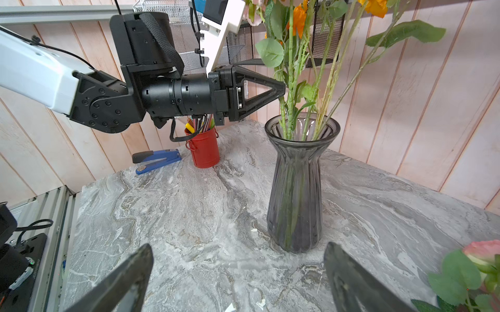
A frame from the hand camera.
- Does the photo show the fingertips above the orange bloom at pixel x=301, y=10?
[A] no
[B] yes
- A
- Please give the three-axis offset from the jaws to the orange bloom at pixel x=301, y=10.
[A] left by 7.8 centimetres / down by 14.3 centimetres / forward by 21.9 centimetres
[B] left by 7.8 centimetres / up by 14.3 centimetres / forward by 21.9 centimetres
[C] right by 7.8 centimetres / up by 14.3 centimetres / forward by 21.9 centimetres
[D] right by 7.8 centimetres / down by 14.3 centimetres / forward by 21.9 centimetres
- C
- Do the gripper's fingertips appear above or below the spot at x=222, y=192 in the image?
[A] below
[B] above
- A
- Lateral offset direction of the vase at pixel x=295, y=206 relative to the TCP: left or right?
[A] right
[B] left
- A
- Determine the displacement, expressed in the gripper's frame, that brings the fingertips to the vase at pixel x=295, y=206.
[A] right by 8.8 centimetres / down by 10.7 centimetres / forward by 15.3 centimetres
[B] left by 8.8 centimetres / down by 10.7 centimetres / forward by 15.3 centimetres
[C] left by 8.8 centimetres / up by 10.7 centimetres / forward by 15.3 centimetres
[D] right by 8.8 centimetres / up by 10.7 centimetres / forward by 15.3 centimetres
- A
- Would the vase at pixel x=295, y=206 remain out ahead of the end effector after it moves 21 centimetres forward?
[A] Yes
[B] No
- B
